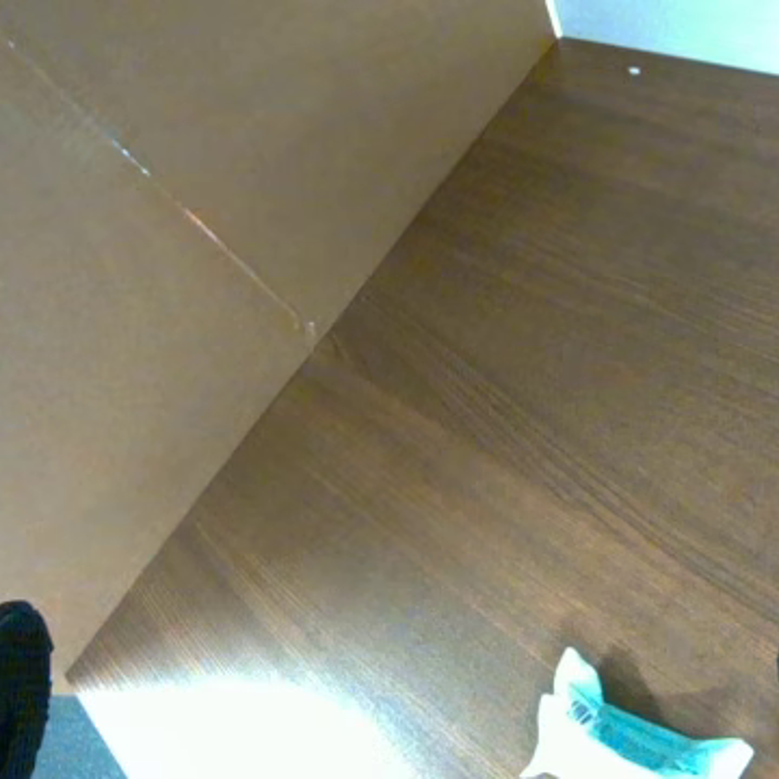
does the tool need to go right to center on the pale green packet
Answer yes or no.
Yes

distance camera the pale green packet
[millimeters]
It's roughly 405mm from the lens.

